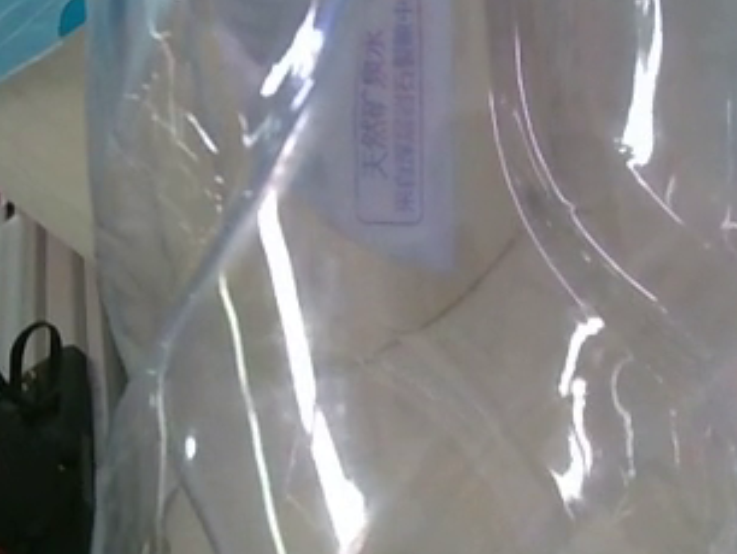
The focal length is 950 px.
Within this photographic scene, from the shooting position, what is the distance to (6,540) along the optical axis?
1.489ft

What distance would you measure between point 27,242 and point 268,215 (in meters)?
0.48

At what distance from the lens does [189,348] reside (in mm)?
232

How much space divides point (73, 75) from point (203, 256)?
0.339 ft

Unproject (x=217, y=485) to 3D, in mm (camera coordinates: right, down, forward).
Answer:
(-34, 48, 220)

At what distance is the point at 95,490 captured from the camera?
47.7 cm

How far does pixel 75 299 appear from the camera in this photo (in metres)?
0.60

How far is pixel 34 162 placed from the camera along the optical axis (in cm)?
33.6

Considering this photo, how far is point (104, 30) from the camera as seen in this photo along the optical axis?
0.28 m

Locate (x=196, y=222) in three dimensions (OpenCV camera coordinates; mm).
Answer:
(-43, -14, 247)

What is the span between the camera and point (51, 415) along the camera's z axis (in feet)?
1.71

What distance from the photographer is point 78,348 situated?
56.6cm

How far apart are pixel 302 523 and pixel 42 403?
0.36 m
